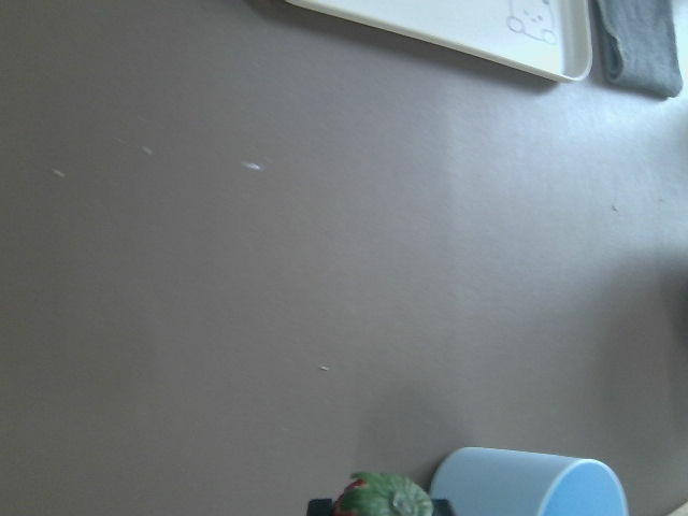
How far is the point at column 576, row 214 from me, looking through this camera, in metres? Depth: 0.405 metres.
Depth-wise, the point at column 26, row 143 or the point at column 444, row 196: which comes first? Looks like the point at column 26, row 143.
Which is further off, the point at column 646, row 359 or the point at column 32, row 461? It would be the point at column 646, row 359.
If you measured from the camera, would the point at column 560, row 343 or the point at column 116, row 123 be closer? Pretty sure it's the point at column 116, row 123.
